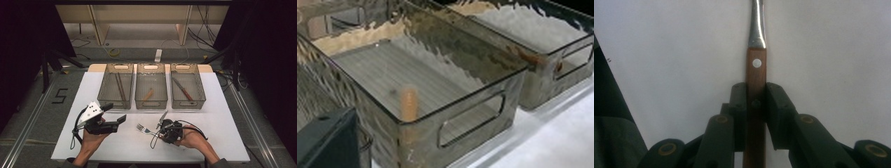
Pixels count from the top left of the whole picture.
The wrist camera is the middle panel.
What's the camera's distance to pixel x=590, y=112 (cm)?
Its depth is about 39.3cm.
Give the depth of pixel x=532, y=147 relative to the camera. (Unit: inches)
Pixel x=532, y=147 sits about 13.2in away.
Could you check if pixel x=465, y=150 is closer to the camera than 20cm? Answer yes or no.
No.
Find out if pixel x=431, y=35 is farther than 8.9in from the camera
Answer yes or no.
Yes.
